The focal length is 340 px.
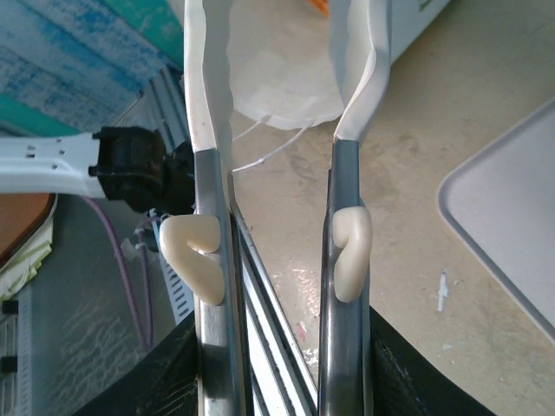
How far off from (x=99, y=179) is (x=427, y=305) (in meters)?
0.356

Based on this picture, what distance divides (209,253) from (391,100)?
36.2 cm

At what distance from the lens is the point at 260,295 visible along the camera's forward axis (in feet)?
1.297

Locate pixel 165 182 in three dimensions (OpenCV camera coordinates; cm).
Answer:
(-14.0, -2.9, 42.2)

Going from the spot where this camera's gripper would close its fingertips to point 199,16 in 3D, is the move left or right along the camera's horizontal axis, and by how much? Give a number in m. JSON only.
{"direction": "left", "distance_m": 0.023}

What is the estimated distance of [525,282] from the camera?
270 mm

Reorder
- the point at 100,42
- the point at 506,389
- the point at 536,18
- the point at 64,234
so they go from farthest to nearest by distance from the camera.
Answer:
the point at 64,234 → the point at 100,42 → the point at 536,18 → the point at 506,389

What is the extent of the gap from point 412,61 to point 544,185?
0.192 meters

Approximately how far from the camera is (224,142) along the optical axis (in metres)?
0.090

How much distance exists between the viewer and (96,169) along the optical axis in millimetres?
368

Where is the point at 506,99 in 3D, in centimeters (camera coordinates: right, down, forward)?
(21.8, -10.2, 32.1)

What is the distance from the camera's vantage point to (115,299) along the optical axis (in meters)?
0.521

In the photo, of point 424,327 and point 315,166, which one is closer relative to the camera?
point 424,327

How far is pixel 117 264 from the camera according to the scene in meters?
0.545

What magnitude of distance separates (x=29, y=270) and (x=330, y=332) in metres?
0.791

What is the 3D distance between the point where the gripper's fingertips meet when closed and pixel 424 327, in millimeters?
251

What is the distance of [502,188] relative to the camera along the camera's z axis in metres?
0.297

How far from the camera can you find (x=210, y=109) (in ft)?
0.290

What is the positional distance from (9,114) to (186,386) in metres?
0.742

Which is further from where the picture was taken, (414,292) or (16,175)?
(16,175)

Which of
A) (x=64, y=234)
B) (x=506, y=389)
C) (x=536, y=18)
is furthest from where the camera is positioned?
(x=64, y=234)

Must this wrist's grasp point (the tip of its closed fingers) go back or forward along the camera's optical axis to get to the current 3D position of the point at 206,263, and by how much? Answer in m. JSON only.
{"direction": "back", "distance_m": 0.021}

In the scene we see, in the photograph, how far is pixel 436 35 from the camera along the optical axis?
1.243 feet

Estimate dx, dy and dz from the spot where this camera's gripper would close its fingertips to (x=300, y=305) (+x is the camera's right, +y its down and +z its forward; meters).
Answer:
(0.023, 0.074, 0.270)

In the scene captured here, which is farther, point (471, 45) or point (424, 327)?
point (471, 45)

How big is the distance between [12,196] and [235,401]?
2.794 feet

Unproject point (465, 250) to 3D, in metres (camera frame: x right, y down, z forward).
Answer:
(0.167, 0.039, 0.300)
